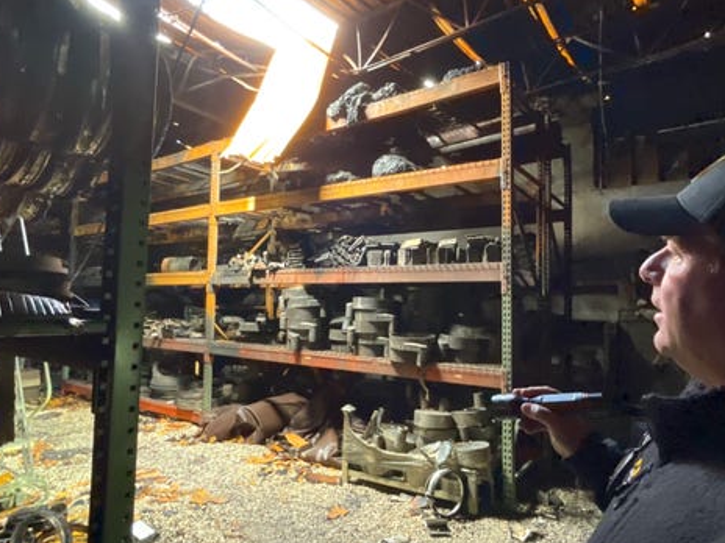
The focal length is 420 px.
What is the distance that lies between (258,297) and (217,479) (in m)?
2.36

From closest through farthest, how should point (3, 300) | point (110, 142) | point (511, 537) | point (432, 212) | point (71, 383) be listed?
1. point (3, 300)
2. point (110, 142)
3. point (511, 537)
4. point (432, 212)
5. point (71, 383)

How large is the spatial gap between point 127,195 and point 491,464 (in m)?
3.04

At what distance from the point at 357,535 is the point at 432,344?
4.84 feet

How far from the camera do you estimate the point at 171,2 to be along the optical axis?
3.71 m

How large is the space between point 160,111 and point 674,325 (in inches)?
55.6

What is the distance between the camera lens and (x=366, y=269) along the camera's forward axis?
12.6 feet

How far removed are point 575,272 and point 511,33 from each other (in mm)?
2927

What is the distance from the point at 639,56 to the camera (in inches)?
183

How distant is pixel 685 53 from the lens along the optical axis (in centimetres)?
440

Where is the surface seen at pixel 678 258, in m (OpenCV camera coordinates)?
(0.59, -0.02, 0.78)

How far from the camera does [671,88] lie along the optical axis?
4.92 metres

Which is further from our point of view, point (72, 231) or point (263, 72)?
point (72, 231)

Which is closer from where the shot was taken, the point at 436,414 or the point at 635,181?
the point at 436,414

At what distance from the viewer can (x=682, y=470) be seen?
26.9 inches

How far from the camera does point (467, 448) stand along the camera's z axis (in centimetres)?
305

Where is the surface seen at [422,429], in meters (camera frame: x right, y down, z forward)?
(0.49, 1.28, 3.39)

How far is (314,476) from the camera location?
3635 mm

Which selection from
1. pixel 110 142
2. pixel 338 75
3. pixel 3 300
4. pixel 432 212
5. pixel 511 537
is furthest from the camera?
pixel 432 212

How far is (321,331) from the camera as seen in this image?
14.0 ft

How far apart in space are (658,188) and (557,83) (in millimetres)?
1729

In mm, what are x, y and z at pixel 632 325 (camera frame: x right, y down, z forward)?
(3021, 606, 4677)

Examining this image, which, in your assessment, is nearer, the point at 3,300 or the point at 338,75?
the point at 3,300
